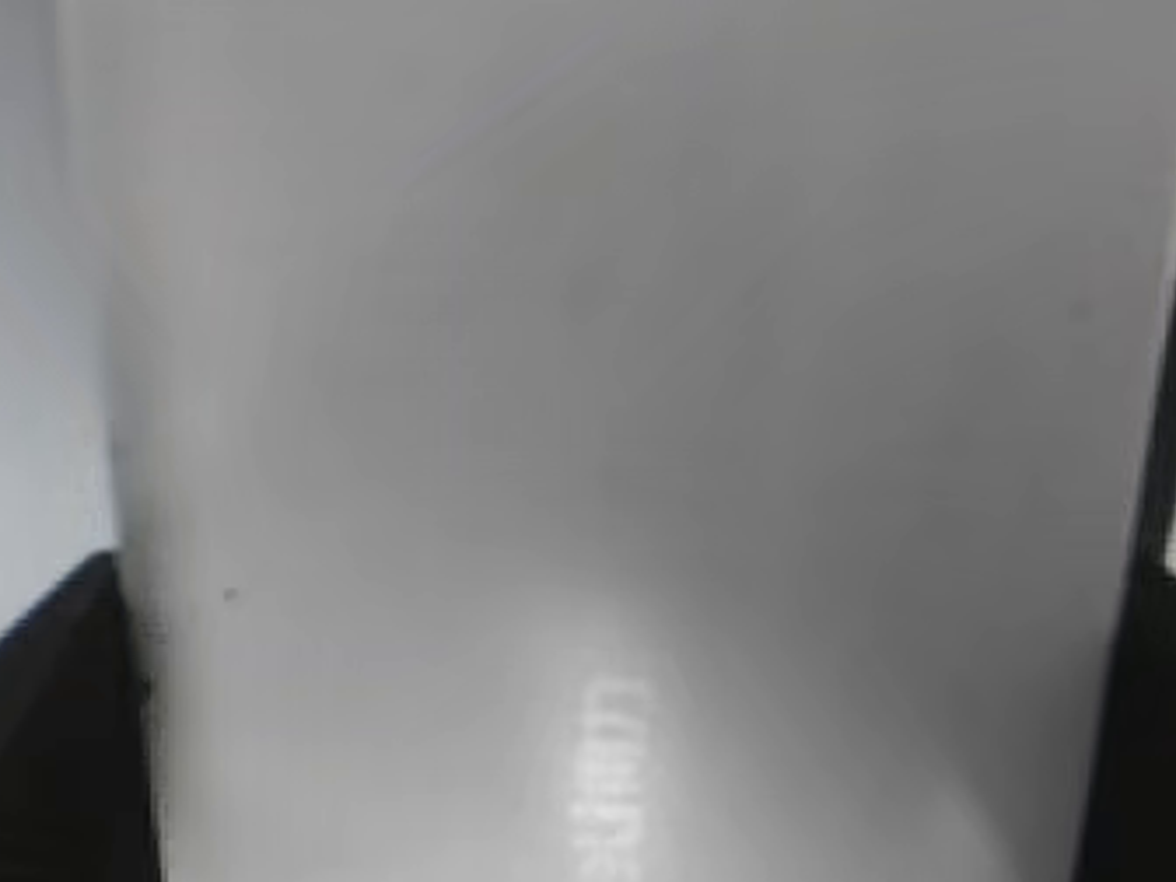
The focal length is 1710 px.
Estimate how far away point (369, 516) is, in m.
0.104
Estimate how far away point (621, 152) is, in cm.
9.7
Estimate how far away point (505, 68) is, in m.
0.095
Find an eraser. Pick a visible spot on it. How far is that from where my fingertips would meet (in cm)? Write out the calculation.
Where the fingertips would meet: at (607, 660), depth ≈ 12.1 cm
Eraser: at (617, 225), depth ≈ 9.8 cm
Forward = object depth − fingertip depth = 9.8 − 12.1 = -2.3 cm
Right of the fingertips ≈ 0.1 cm
Down from the fingertips ≈ -3.0 cm
Total distance = √(forward² + right² + down²) = √((-2.3)² + 0.1² + (-3.0)²) = 3.8 cm
